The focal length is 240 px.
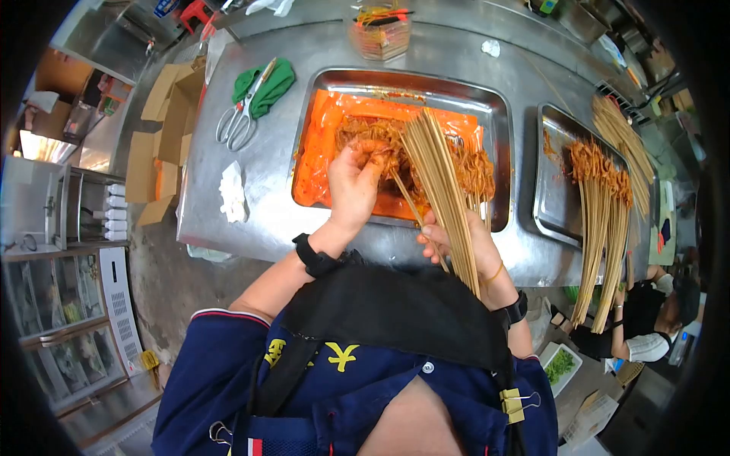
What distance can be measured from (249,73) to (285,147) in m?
0.22

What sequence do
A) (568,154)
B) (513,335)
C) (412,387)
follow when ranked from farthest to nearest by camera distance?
(568,154), (513,335), (412,387)

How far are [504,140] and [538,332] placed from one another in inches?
39.94

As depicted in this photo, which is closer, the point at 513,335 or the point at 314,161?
the point at 513,335

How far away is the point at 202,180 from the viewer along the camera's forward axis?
450mm

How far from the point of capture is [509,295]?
0.822ft

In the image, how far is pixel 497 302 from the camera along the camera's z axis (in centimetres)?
25.7

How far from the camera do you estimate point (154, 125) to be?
48.26 inches

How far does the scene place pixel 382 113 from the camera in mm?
403

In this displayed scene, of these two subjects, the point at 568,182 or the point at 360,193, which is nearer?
the point at 360,193

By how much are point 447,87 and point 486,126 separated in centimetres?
10.9

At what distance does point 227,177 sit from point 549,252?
682 mm

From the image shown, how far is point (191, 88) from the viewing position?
31.57 inches

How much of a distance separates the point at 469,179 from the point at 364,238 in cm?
20.2

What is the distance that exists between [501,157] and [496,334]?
316mm

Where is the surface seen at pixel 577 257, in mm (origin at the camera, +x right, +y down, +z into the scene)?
(489, 72, 343)

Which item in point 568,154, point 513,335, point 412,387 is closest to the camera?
point 412,387

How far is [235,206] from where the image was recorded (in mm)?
423

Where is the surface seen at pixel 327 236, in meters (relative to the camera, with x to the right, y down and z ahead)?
(-0.036, 0.013, 0.284)

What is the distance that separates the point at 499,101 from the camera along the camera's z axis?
0.35 metres

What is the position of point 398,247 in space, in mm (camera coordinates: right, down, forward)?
(71, 37, 393)

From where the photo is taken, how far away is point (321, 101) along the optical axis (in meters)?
0.40
